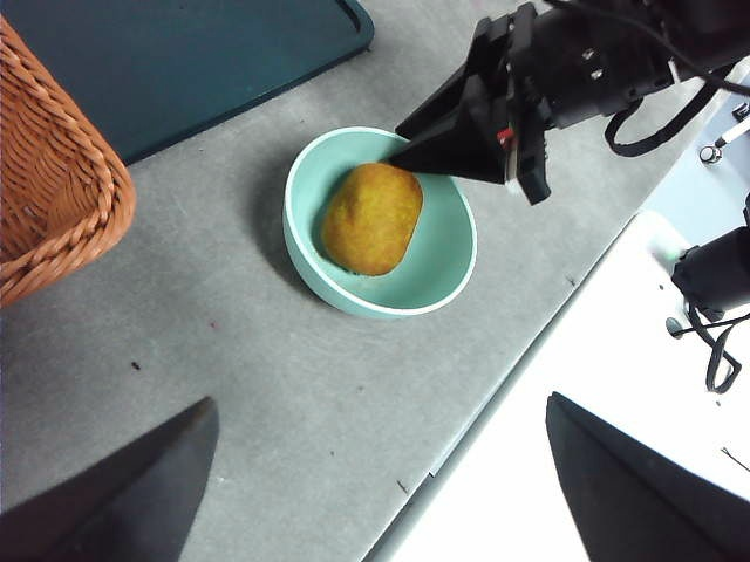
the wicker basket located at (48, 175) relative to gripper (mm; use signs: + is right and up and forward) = (-159, +30, +149)
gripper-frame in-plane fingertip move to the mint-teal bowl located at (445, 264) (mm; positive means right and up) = (+38, -35)
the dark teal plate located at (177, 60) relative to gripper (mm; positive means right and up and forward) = (-134, +84, +268)
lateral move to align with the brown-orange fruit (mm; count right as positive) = -8
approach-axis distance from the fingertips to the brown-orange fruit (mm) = 202
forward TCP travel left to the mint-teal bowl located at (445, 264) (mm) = 211
